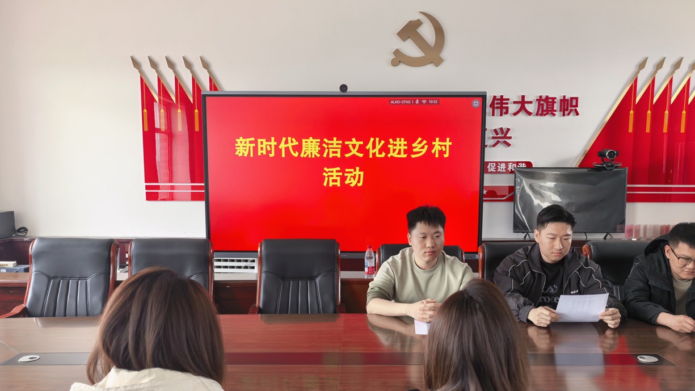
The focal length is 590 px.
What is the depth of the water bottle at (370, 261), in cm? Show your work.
Edges: (370, 245), (369, 278)
Actual size ~ 21.6 cm
Size in pixels = sqrt((370 - 369)**2 + (278 - 245)**2) = 33 px
Distance from the camera = focal length * actual size / size in pixels = 590 * 21.6 / 33 = 386.2 cm
